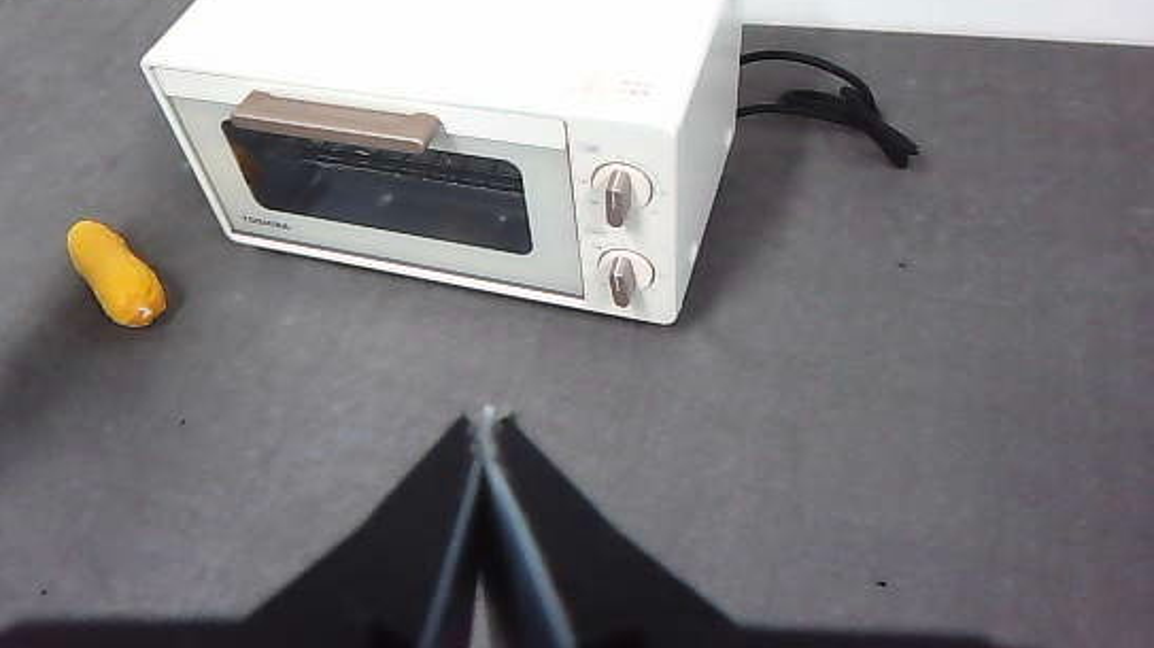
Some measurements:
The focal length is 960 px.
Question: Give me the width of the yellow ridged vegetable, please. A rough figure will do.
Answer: The yellow ridged vegetable measures 40 millimeters across.

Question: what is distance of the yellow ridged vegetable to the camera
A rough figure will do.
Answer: The yellow ridged vegetable has a depth from the camera of 719 millimeters.

